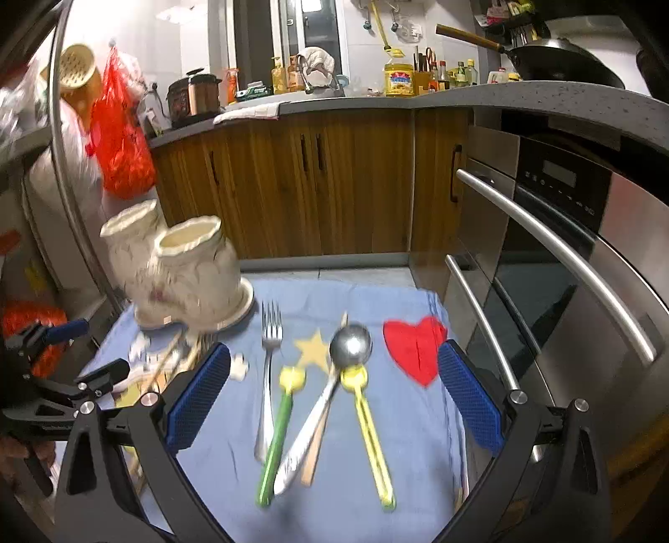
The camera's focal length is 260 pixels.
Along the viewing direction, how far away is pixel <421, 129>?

Around 0.766 m

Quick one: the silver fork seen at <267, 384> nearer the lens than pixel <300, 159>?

Yes

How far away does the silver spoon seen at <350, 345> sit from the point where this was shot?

Around 0.241 m

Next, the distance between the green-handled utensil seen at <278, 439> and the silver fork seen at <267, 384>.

Around 0.062 m

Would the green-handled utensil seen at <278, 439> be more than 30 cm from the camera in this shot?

No

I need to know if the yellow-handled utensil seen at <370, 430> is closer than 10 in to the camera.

Yes

